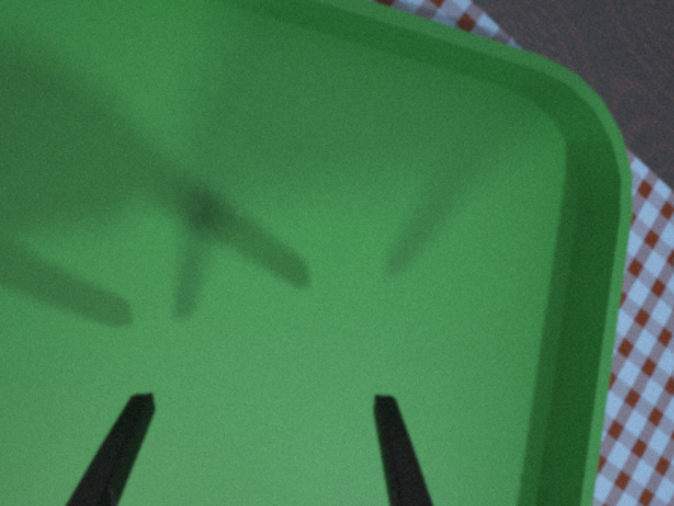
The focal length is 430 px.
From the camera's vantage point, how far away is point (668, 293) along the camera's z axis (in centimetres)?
21.7

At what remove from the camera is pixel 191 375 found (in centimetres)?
15.3

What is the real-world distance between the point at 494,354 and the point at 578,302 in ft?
0.135

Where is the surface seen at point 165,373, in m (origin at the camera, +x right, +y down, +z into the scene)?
(-0.059, 0.041, 0.151)

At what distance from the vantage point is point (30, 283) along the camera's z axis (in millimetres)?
136

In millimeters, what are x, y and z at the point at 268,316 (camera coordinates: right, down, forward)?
(-25, 23, 159)

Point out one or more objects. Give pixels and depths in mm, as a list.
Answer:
- tray (192, 253): 150 mm

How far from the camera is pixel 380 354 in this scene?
173mm

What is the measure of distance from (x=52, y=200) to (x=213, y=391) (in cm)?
8.5

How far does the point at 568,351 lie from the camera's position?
192 mm

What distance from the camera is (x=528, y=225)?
0.620 ft

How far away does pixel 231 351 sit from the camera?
15.7cm

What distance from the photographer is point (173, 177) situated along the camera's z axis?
0.146 metres

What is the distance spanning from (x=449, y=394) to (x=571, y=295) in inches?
2.68
